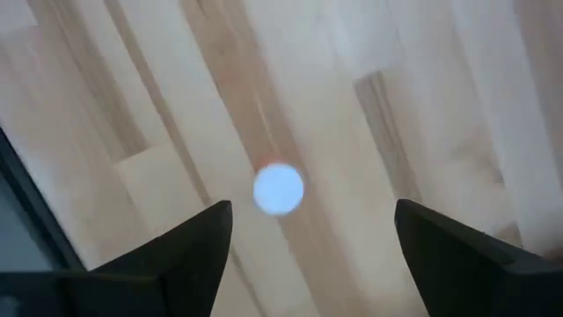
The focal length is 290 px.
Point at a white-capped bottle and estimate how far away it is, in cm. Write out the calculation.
Location: (279, 188)
Edges: (253, 186), (303, 186)
Span in the image = 303 - 253 = 50 px
True span ≈ 2.6 cm
Distance = focal length * true span / span in the image = 290 * 2.6 / 50 = 15.1 cm
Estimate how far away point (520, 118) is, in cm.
22.2
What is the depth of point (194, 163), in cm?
20.5
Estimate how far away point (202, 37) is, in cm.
19.5
